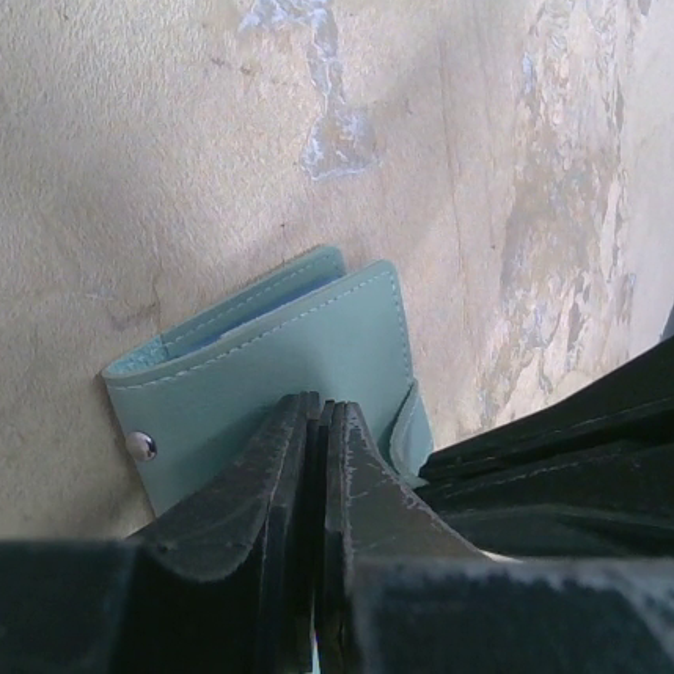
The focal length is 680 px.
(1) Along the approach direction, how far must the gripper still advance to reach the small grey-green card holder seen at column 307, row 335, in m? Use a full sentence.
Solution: Ignoring sideways offset, the small grey-green card holder is ahead of the fingertips along the gripper's axis by 0.016 meters.
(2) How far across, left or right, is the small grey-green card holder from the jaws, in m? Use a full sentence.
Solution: To be in line with the small grey-green card holder, the fingertips should slide 0.004 meters to the left.
